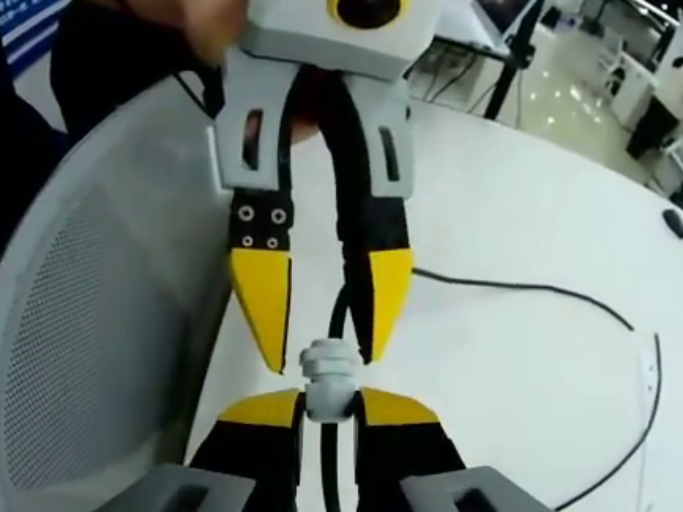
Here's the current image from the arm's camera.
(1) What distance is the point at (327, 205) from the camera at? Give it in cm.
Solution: 40 centimeters
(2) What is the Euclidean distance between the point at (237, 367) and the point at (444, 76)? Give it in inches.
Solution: 96 inches
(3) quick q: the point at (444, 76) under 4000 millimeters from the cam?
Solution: yes
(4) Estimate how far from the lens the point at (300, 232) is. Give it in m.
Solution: 0.37 meters
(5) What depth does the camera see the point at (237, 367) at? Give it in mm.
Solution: 282 millimeters
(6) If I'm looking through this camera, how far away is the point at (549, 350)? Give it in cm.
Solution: 34 centimeters
